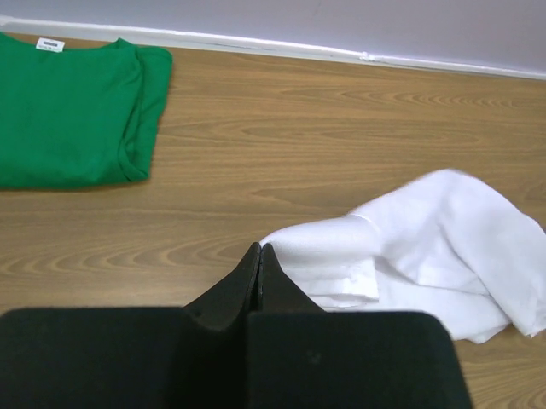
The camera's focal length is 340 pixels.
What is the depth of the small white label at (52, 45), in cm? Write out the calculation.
Real span: about 3.2 cm
Edge pixels: (36, 42), (62, 47)
Span in pixels = sqrt((62 - 36)^2 + (47 - 42)^2) = 26 px
Depth = focal length * real span / span in pixels = 340 * 3.2 / 26 = 41.8 cm
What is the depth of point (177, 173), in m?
0.416
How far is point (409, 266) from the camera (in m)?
0.371
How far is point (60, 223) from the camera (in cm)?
36.7
